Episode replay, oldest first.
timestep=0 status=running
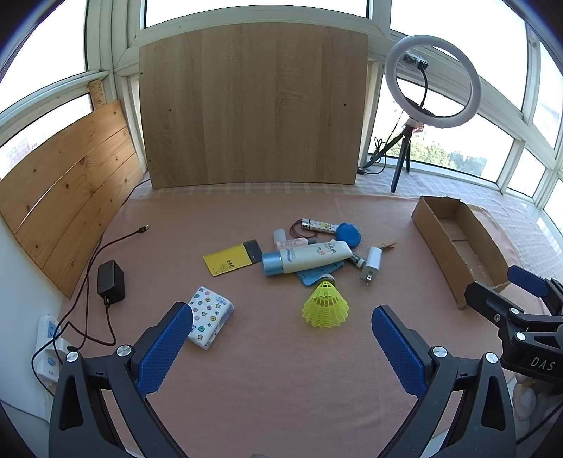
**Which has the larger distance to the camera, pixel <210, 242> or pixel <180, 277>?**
Pixel <210, 242>.

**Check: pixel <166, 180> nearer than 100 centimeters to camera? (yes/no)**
Yes.

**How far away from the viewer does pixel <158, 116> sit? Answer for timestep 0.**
40.1 centimeters.

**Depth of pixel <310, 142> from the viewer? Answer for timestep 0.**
47.4 centimeters.

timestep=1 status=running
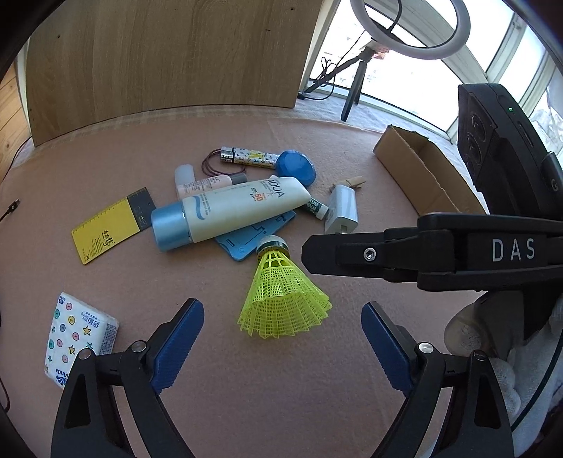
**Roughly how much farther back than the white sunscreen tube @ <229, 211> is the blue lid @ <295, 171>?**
6.6 centimeters.

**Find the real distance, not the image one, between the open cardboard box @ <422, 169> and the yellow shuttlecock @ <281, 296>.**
28.8 centimeters.

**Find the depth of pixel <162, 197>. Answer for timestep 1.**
19.2 centimeters.

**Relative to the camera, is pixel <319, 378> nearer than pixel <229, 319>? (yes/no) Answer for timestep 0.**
Yes.

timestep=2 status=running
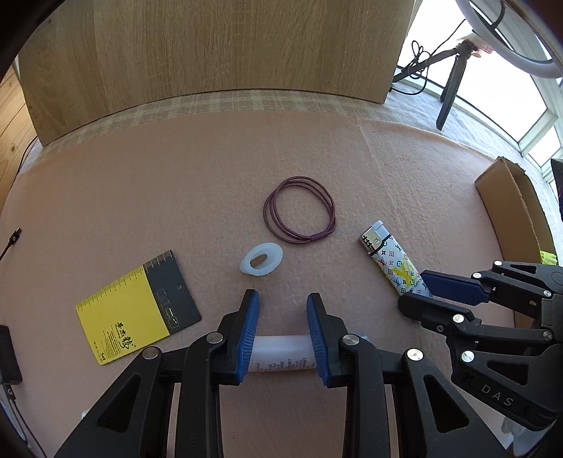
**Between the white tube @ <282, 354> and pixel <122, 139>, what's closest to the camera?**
The white tube @ <282, 354>.

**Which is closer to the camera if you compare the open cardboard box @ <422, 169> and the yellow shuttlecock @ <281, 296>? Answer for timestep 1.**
The yellow shuttlecock.

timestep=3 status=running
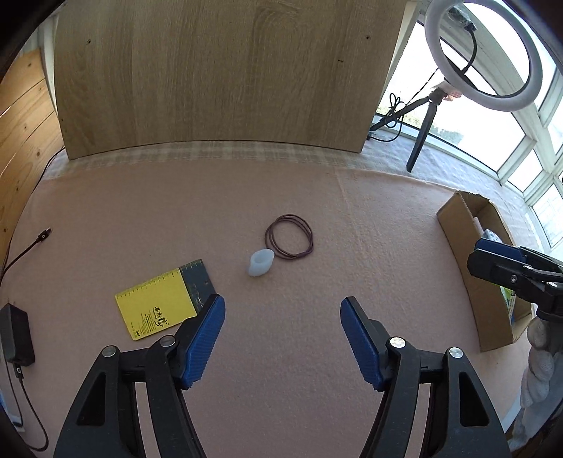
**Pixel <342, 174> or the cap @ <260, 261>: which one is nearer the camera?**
The cap @ <260, 261>.

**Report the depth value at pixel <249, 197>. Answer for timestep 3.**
25.0 centimeters.

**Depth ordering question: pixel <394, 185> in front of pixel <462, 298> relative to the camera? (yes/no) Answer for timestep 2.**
No.

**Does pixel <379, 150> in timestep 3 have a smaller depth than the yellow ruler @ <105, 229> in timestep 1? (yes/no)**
No.

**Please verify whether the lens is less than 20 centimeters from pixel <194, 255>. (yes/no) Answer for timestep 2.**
Yes.

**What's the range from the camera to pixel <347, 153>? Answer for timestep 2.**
18.6 centimeters.

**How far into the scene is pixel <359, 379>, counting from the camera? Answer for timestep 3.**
16.4 centimeters.

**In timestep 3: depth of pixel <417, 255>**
25.4 centimeters.

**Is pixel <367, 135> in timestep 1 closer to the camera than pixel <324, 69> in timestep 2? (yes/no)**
No.

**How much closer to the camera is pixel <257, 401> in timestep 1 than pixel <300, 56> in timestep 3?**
9.1 centimeters.

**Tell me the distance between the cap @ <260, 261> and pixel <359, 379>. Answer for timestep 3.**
14.5 centimeters.

